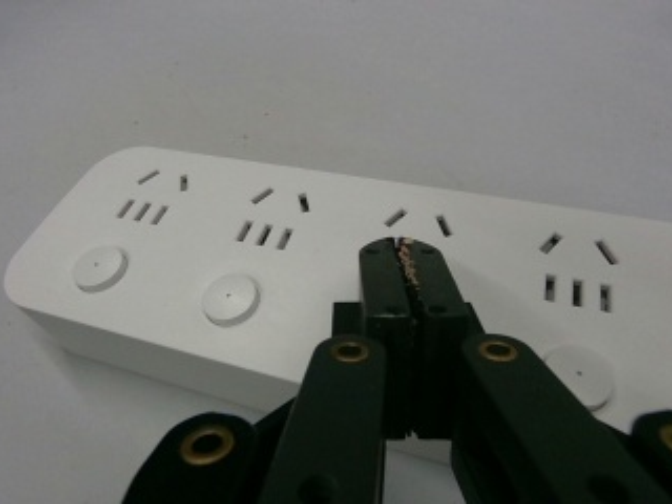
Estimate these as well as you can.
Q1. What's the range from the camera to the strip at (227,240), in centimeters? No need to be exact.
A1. ~13 centimeters

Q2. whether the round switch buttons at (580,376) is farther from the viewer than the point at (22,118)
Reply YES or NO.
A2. NO

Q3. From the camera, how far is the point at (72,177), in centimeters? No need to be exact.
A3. ~20 centimeters

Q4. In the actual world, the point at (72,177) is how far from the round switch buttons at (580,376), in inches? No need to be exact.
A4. ~8 inches

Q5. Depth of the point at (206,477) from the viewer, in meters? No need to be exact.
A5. ~0.05 meters

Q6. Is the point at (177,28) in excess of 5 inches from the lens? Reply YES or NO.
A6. YES

